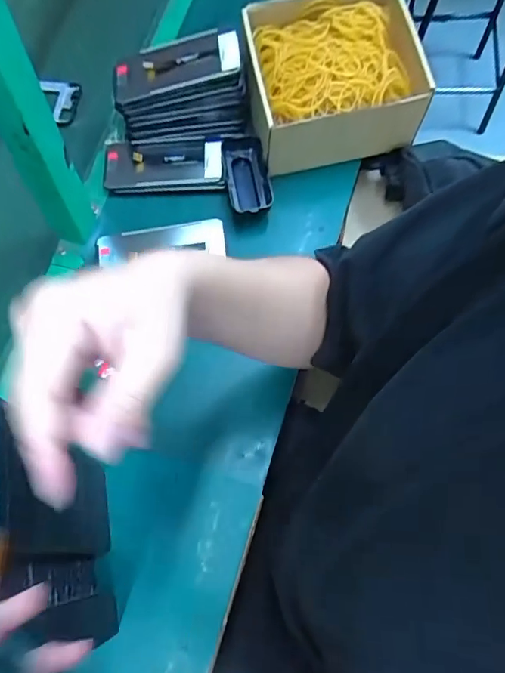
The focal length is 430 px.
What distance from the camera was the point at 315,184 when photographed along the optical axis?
0.658 metres

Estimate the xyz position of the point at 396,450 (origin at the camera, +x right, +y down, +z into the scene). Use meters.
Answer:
(0.089, 0.081, 0.278)

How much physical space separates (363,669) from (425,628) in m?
0.089

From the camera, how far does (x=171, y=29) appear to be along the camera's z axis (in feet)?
2.974

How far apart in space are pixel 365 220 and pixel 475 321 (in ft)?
1.579

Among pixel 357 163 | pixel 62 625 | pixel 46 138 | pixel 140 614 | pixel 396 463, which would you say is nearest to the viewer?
pixel 396 463

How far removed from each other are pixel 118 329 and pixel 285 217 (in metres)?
0.453

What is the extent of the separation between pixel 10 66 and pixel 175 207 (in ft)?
0.758

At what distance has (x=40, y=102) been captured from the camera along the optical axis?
1.508 ft

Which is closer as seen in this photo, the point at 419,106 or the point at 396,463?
the point at 396,463

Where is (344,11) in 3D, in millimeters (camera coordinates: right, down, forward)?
(96, -364, 682)

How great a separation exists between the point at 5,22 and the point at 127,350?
348 millimetres

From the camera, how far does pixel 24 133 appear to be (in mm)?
451

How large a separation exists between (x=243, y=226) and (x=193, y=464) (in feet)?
1.001

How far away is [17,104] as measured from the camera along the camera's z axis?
0.432 metres

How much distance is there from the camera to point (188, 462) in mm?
535

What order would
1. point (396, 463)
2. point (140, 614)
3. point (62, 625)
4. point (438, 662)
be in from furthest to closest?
point (140, 614)
point (62, 625)
point (396, 463)
point (438, 662)

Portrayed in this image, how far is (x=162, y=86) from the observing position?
2.045ft

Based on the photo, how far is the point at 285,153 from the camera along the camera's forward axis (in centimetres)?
63.2

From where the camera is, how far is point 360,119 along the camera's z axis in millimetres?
618

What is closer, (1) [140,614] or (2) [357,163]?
(1) [140,614]

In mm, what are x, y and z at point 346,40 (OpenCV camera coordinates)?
(97, -322, 656)
